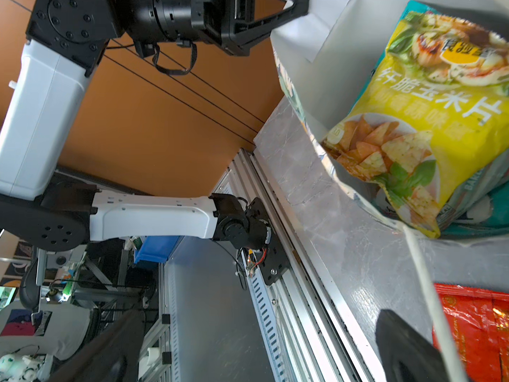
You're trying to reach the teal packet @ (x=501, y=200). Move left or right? Right
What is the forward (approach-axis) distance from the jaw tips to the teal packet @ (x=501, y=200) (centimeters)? 10.7 centimeters
